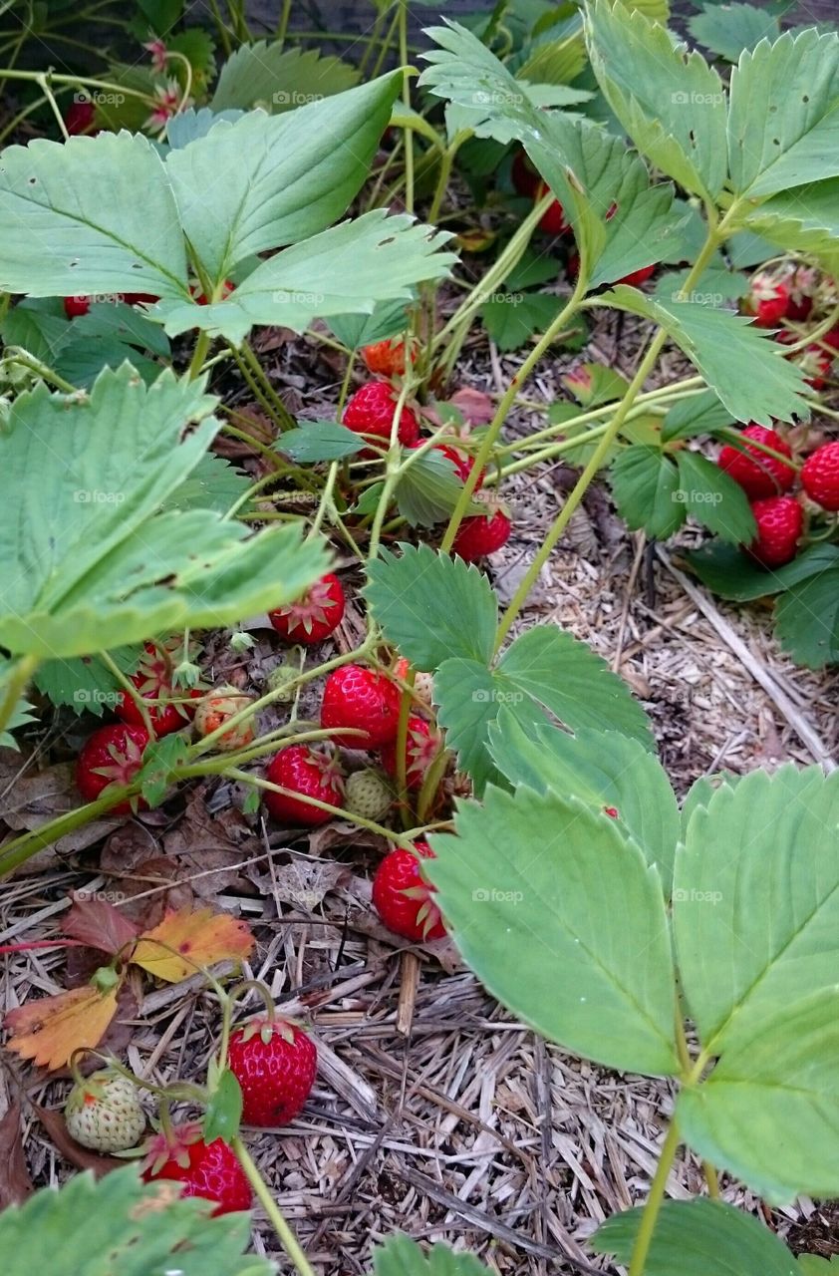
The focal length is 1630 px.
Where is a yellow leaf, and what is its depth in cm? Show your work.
Pixel: (191, 943)
Endpoints: (132, 957), (249, 930)
Apparent size = √((249 − 132)² + (957 − 930)²) = 120 px
Actual size ≈ 3.7 cm
Depth = focal length × actual size / apparent size = 1630 × 3.7 / 120 = 50.3 cm
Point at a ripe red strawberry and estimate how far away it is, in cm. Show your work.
Pixel: (272, 1071)
Endpoints: (267, 1020), (276, 1124)
Apparent size = √((276 − 267)² + (1124 − 1020)²) = 104 px
Actual size ≈ 3.0 cm
Depth = focal length × actual size / apparent size = 1630 × 3.0 / 104 = 47.0 cm
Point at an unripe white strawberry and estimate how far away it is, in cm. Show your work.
Pixel: (105, 1113)
Endpoints: (78, 1084), (135, 1144)
Apparent size = √((135 − 78)² + (1144 − 1084)²) = 83 px
Actual size ≈ 2.3 cm
Depth = focal length × actual size / apparent size = 1630 × 2.3 / 83 = 45.2 cm
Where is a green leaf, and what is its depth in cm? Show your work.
Pixel: (324, 277)
Endpoints: (165, 328), (449, 236)
Apparent size = √((449 − 165)² + (328 − 236)²) = 299 px
Actual size ≈ 8.3 cm
Depth = focal length × actual size / apparent size = 1630 × 8.3 / 299 = 45.2 cm
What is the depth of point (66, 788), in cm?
54.3
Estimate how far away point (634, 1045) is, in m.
0.37
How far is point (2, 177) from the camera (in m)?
0.49
